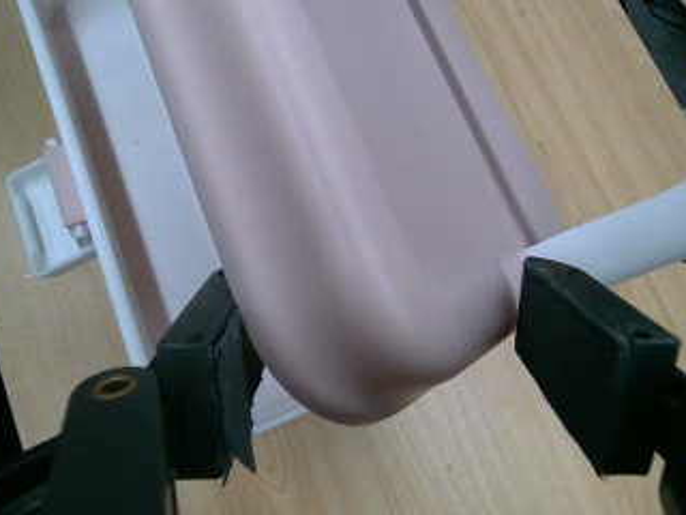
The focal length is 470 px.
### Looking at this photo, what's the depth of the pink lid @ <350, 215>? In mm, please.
Approximately 81 millimeters.

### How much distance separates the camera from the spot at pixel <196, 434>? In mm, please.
Looks like 72 millimeters.

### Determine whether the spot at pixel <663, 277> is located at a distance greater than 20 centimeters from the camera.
yes

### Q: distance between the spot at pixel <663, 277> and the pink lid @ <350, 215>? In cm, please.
Close to 41.3 centimeters.

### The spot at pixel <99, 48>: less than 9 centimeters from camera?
no

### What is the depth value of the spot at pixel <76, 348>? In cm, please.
Roughly 27.1 centimeters.

